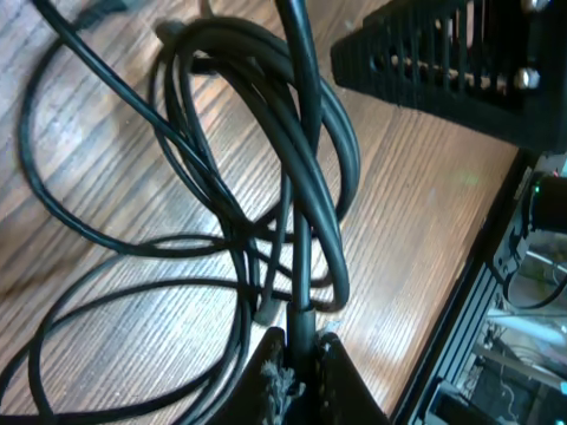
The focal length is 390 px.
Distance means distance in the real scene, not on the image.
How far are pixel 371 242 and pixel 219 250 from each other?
138mm

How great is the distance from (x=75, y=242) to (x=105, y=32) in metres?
0.098

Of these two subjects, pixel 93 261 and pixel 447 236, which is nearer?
pixel 93 261

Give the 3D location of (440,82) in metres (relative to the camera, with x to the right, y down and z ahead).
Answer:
(0.053, -0.044, 0.125)

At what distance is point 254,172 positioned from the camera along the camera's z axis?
23.8cm

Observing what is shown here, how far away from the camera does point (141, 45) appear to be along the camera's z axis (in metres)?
0.189

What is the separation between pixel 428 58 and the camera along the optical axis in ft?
0.404

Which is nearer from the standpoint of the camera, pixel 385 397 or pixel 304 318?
pixel 304 318

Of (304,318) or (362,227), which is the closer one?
(304,318)

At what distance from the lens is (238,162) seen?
0.229 m

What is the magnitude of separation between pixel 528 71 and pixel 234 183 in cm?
16.0

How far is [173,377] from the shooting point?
229 mm

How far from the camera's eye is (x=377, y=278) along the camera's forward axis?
1.067ft

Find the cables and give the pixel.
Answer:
(311, 202)

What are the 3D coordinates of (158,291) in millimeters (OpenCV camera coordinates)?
(-68, 43, 215)

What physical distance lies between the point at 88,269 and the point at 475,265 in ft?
1.220

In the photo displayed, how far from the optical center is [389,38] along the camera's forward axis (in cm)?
12.4

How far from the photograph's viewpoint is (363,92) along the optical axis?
0.137m
